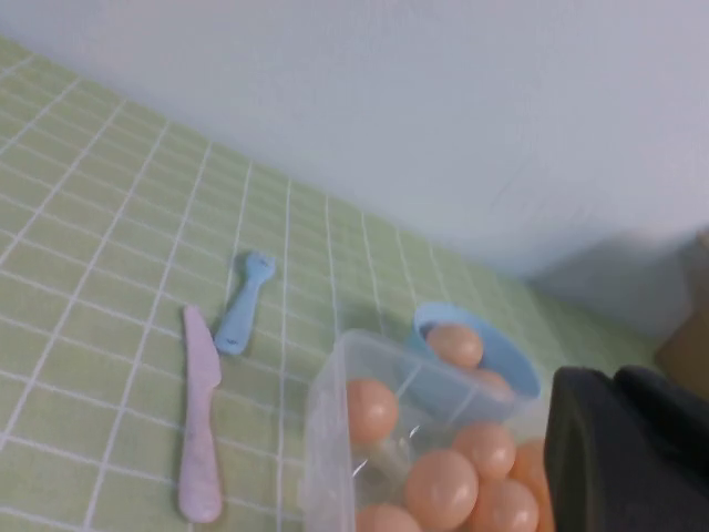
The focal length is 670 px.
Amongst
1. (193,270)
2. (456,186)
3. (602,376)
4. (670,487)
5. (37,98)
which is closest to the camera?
(670,487)

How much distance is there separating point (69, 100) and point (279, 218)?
0.748ft

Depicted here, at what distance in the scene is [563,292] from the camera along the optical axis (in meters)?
0.89

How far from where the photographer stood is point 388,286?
672 mm

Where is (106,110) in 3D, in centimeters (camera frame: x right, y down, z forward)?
(-24.8, -16.1, 67.4)

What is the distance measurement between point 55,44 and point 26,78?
0.227ft

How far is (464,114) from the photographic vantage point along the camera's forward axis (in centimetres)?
74.9

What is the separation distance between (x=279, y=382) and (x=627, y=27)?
529 millimetres

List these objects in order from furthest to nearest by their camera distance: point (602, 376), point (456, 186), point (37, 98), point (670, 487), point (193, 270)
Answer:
point (456, 186), point (37, 98), point (193, 270), point (602, 376), point (670, 487)

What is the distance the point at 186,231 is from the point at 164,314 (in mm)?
121

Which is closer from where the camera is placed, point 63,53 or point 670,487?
point 670,487

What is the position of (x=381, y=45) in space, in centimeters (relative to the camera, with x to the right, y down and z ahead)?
(2.6, -23.5, 70.3)

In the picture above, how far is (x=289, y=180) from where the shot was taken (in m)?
0.77

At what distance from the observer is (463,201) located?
812 mm

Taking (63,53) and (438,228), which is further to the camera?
(438,228)

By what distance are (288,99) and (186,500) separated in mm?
495

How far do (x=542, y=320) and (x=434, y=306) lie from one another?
286mm

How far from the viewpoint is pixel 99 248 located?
0.48 m

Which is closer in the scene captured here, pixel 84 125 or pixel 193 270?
pixel 193 270

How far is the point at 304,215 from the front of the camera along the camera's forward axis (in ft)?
2.33

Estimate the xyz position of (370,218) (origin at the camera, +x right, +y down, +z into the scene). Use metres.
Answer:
(0.016, -0.064, 0.796)

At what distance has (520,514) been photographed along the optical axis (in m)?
0.40

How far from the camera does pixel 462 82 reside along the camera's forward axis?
0.73 meters
